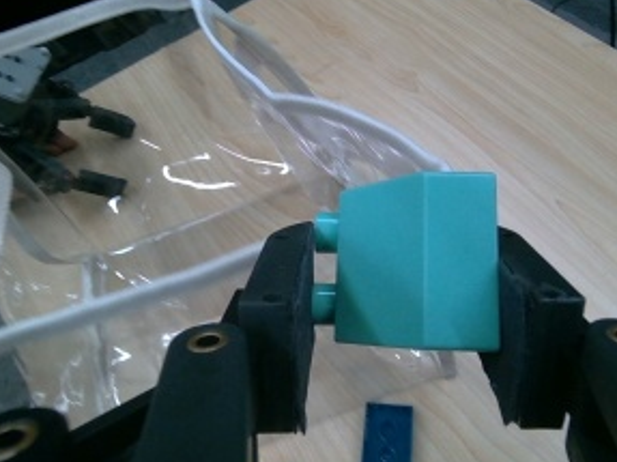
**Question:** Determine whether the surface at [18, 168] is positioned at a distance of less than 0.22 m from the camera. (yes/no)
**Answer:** no

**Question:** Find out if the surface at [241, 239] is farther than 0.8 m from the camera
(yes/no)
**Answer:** no

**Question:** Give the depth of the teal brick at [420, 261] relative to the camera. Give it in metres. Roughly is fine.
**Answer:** 0.08 m

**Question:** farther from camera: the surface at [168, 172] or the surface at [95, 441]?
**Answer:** the surface at [168, 172]

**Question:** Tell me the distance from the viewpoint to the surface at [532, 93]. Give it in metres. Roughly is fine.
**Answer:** 0.43 m

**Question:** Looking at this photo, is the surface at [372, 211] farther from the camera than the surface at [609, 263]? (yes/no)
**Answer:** no

